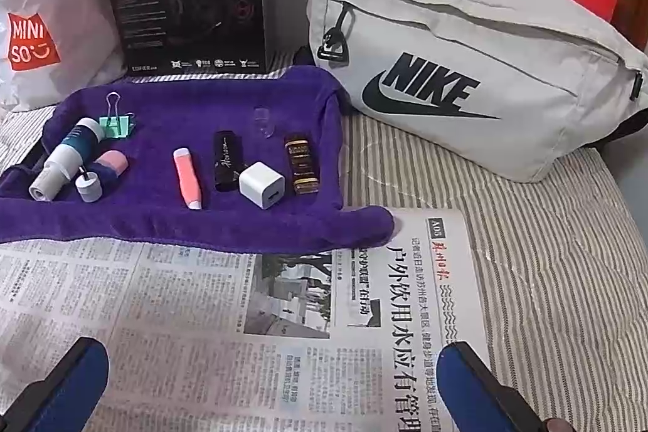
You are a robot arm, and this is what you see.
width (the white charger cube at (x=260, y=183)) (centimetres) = 4.0
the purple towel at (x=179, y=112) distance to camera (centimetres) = 43.4
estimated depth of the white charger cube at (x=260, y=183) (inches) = 12.4
